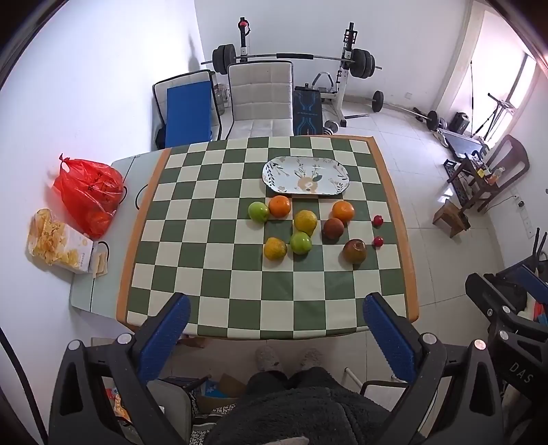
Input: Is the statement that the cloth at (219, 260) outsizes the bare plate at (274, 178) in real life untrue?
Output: no
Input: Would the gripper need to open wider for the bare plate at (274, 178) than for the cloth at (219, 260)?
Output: no
